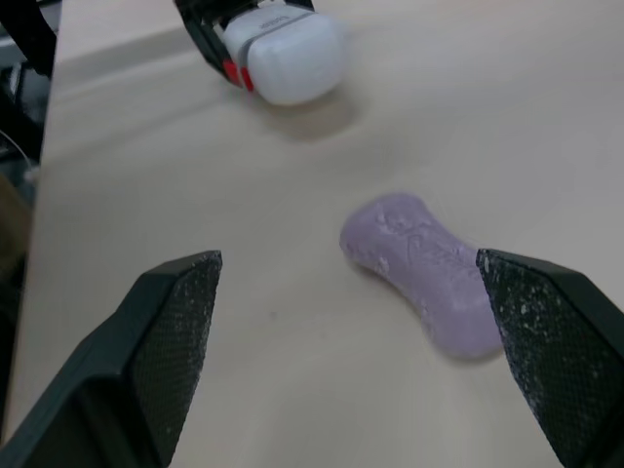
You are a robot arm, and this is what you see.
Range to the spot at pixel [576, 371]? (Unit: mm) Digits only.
66
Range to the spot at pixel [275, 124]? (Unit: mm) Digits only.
279
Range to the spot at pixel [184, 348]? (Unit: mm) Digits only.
75
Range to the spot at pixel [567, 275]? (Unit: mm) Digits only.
74
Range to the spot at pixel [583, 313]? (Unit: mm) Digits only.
65
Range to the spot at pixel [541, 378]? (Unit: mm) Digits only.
75
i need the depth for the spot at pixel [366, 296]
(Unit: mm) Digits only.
186
